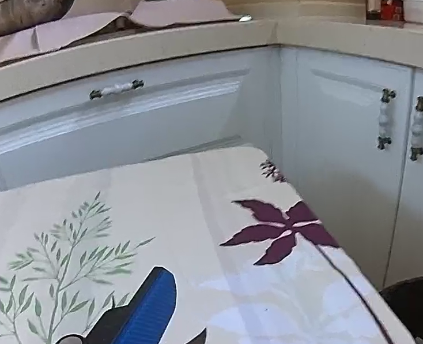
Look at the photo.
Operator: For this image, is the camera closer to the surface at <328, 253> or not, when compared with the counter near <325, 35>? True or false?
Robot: true
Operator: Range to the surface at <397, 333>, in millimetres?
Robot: 207 millimetres
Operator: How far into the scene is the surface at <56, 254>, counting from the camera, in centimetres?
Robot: 35.3 centimetres
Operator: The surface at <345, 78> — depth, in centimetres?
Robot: 67.5 centimetres
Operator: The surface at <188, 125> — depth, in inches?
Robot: 32.6 inches
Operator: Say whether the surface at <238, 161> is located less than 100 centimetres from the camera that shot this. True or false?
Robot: true
